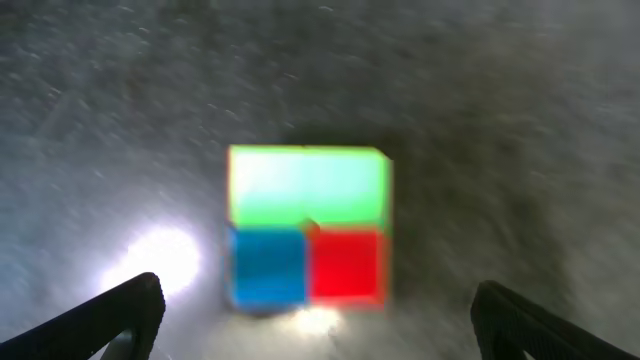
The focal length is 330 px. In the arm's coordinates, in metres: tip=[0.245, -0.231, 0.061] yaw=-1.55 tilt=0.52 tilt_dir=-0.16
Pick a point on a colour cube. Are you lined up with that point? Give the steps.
Colour cube: at (310, 195)
Spot straight below the gripper: (318, 279)
Error right in the picture ≈ -0.002 m
Error up in the picture ≈ 0.026 m
Picture right, in the arm's axes = (cos(yaw), sin(yaw)) = (cos(-1.55), sin(-1.55)) = (0.021, -1.000)
Picture up, in the arm's axes = (-sin(yaw), cos(yaw)) = (1.000, 0.021)
Move = error right × picture right + error up × picture up = -0.002 × (0.021, -1.000) + 0.026 × (1.000, 0.021) = (0.026, 0.003) m
Goal = tip + move = (0.245, -0.231) + (0.026, 0.003) = (0.271, -0.228) m
Distance to move = √(0.026² + 0.003²) = 0.026 m
Lined up (within 0.02 m)? 0.026 ≥ 0.02, so no
